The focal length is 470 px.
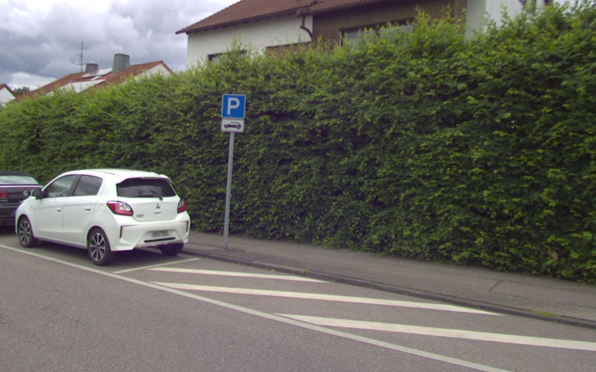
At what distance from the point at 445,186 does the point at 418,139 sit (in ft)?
2.92

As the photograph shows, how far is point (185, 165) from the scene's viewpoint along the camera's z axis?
10.6m

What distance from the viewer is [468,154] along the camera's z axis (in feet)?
25.6

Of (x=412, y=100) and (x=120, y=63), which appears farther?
(x=120, y=63)

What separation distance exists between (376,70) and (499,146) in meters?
2.41

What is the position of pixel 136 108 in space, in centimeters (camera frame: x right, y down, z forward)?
(-437, -204, 1216)

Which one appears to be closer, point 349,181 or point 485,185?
point 485,185

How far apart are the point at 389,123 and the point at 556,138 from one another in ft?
8.30

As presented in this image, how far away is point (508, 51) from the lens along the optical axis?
7716 millimetres

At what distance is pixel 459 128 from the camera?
829 cm

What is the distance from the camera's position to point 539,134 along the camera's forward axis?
7.17 m

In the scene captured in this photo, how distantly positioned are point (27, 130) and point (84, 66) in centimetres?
2891

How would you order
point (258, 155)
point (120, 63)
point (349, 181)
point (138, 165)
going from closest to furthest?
point (349, 181)
point (258, 155)
point (138, 165)
point (120, 63)

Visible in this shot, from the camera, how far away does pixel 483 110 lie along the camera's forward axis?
7.96 m

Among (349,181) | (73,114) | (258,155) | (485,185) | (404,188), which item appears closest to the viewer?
(485,185)

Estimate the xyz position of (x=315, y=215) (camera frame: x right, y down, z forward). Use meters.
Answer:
(0.31, 0.54, 9.22)

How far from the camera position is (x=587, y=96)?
6789 mm

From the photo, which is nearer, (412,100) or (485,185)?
(485,185)

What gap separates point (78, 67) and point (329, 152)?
4063 centimetres

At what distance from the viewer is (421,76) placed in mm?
8147

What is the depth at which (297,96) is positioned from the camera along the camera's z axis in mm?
9538

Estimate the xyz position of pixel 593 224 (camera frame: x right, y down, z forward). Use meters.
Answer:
(3.93, 0.48, 6.91)

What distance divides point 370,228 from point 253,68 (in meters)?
4.57
